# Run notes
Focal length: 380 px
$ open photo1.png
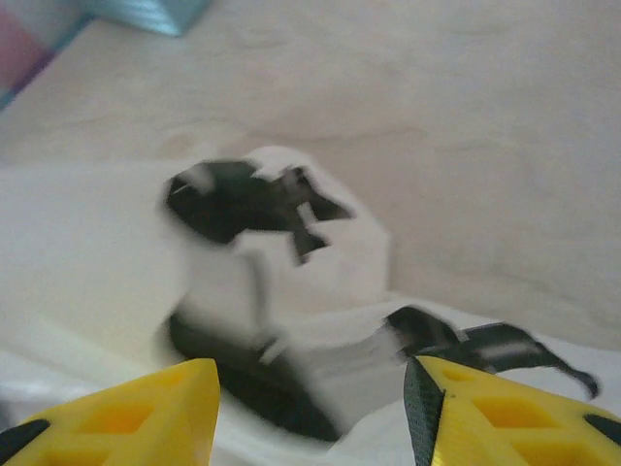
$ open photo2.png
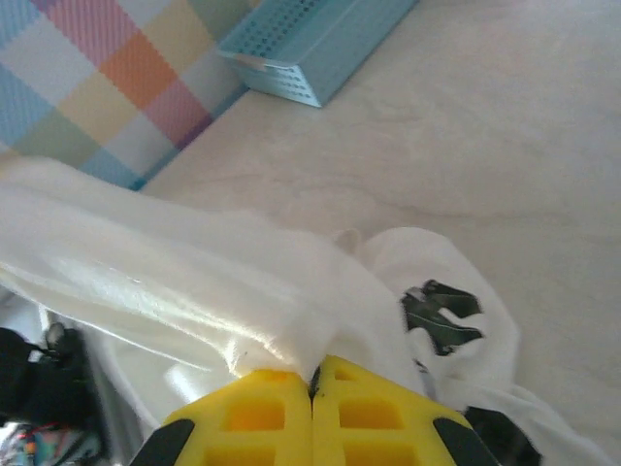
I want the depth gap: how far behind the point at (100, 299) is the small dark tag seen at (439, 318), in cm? approx. 17.5 cm
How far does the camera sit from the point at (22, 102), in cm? approx. 53.9 cm
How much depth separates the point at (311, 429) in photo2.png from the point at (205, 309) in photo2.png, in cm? approx. 2.8 cm
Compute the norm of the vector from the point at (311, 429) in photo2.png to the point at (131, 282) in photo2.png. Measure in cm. approx. 6.3 cm
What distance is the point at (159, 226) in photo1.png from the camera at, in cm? approx. 38.3 cm
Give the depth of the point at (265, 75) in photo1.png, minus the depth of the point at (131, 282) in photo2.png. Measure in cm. 32.4 cm
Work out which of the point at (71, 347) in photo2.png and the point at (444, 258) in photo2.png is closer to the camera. the point at (444, 258) in photo2.png
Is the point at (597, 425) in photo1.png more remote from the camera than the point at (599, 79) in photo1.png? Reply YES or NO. NO
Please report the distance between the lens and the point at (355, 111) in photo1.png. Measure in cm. approx. 37.2 cm
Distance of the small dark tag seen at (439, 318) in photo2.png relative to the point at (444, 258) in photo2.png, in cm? approx. 7.2 cm
